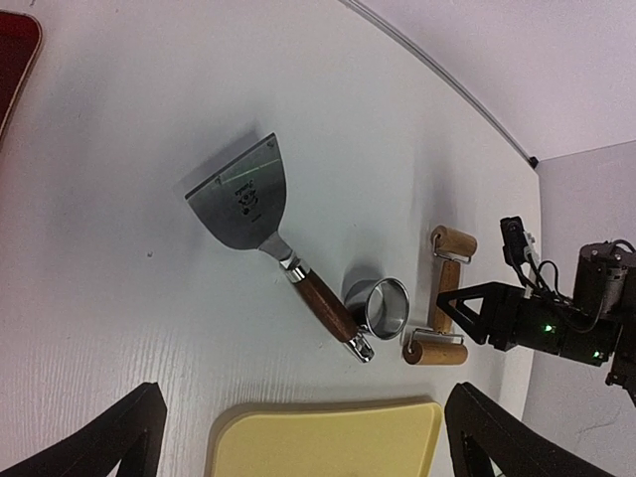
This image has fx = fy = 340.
| additional distance the point at (554, 21) beyond the point at (554, 322) | 8 centimeters |
| additional distance the point at (457, 98) beyond the point at (179, 117) | 26 centimeters |
| distance from the spatula at (249, 194) to the point at (228, 405) | 18 centimeters |
| measured depth of the spatula at (249, 194) | 26 centimeters |
| viewer distance to the point at (163, 204) | 24 centimeters |
